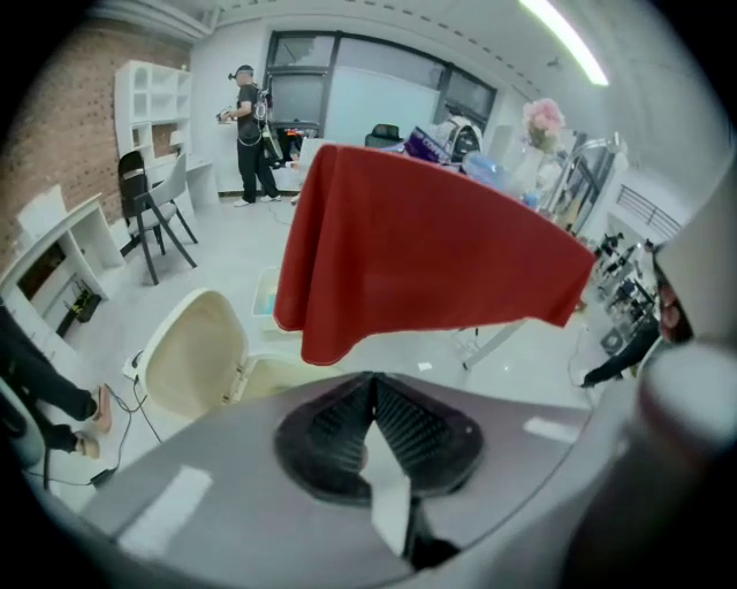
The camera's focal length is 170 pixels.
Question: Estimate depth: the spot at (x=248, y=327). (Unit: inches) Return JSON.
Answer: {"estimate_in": 31.1}

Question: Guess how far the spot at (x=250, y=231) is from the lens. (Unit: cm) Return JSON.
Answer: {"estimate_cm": 144.8}

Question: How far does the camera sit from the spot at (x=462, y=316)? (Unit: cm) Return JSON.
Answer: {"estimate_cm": 34.8}

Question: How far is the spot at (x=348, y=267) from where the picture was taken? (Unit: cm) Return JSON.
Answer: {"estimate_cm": 23.1}

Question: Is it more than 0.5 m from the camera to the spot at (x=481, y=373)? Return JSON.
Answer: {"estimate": true}

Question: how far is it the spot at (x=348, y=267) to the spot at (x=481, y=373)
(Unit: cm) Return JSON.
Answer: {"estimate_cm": 102.5}

